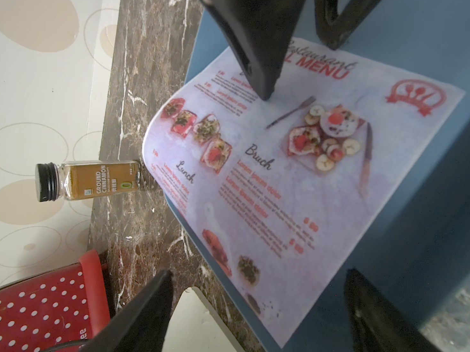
With x increasing toward the image's left edge, which of the menu or the bottle at pixel column 75, row 180 has the smaller x?

the menu

Going left to right through the image, is the bottle at pixel column 75, row 180 the first of the menu and the bottle at pixel column 75, row 180 you would count?

yes

Seen from the wrist camera, should the robot steer its gripper right or left to approach the black lid?

left

To come at the black lid from its side facing the gripper, should you approach it from its right or left, in the camera's view?

right

